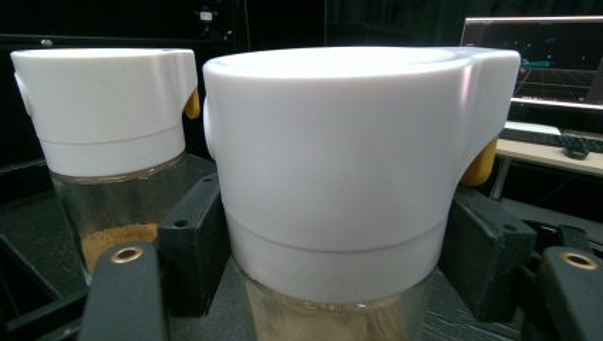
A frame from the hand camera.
**Question:** Point to the monitor, then give the depth in m.
**Answer:** (534, 58), 2.06 metres

**Question:** camera to the point at (339, 147) distance pls
[m] Reply in plain English.
**Answer:** From the viewpoint of this photo, the point at (339, 147) is 0.05 metres away.

**Question:** Is it the point at (568, 60) or the point at (529, 172) that's farther from the camera? Reply in plain English.
**Answer:** For the point at (568, 60) versus the point at (529, 172), the deeper object is the point at (568, 60).

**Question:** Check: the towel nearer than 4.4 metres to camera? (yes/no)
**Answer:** No towel in view, so I can't say.

